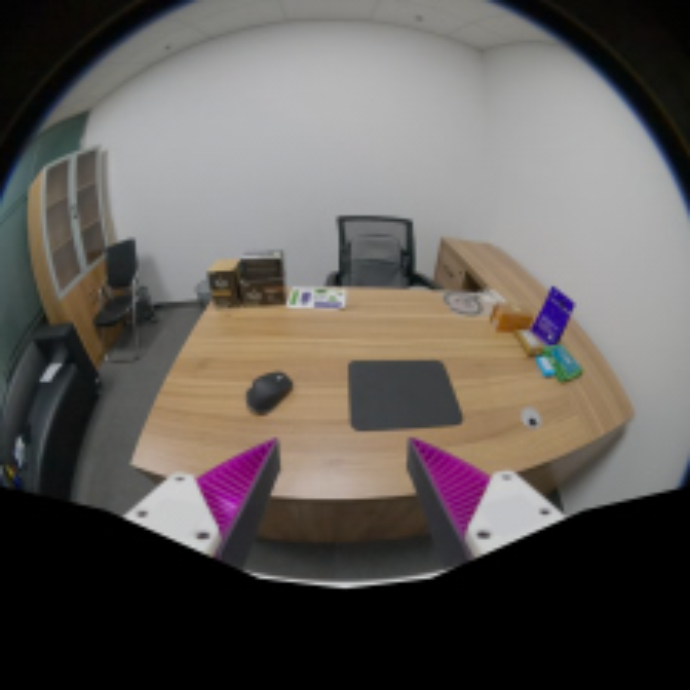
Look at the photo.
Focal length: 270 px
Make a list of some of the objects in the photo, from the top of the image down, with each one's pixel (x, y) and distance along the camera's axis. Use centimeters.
black chair: [374, 251], 129.3 cm
wooden cabinet: [454, 272], 145.8 cm
brown cardboard box: [223, 278], 78.5 cm
brown cardboard box: [263, 278], 82.3 cm
purple box: [556, 312], 72.5 cm
orange box: [506, 318], 79.4 cm
green packet: [562, 361], 65.9 cm
black computer mouse: [266, 392], 55.1 cm
black mouse pad: [386, 395], 60.5 cm

